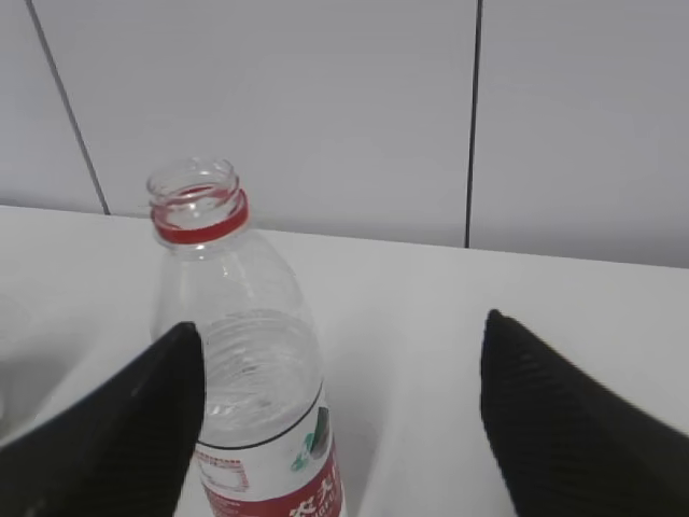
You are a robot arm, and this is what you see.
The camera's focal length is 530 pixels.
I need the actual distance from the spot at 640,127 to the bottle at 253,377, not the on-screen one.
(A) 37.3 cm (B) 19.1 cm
A

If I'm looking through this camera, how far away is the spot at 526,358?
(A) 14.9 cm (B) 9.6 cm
B

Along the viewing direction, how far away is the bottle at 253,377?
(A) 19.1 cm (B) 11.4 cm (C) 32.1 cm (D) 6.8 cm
A

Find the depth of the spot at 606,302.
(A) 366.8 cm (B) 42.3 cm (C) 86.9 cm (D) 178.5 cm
B

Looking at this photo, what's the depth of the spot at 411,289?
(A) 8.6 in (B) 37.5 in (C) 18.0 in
C

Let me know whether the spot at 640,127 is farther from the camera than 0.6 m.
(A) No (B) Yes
A

